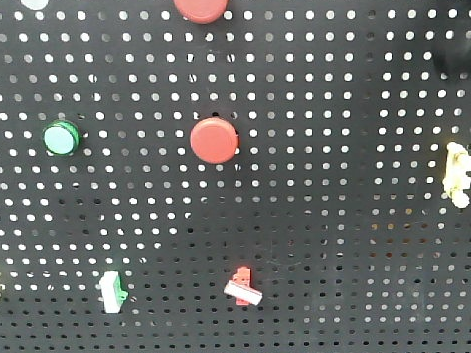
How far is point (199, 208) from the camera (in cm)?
44.9
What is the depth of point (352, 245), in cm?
47.3
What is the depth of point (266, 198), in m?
0.45
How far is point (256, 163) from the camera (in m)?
0.43
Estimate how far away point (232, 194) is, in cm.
44.4
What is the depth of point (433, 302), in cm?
50.3
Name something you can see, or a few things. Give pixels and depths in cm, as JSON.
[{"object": "green push button", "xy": [60, 138], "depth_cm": 40.5}]
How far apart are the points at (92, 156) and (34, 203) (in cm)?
7.6
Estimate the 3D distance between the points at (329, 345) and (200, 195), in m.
0.22
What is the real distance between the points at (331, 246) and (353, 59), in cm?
17.6
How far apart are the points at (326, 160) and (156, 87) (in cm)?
15.5
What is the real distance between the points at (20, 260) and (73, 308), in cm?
7.1
